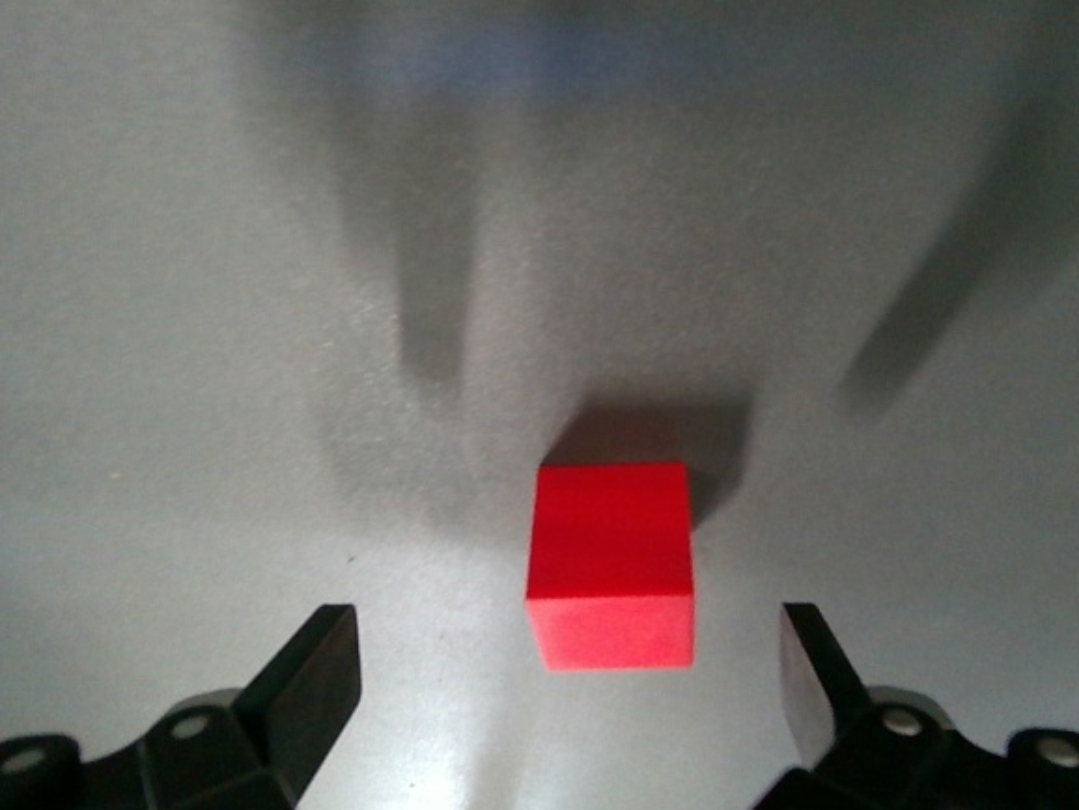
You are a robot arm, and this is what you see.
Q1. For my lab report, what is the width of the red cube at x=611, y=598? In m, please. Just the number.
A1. 0.034

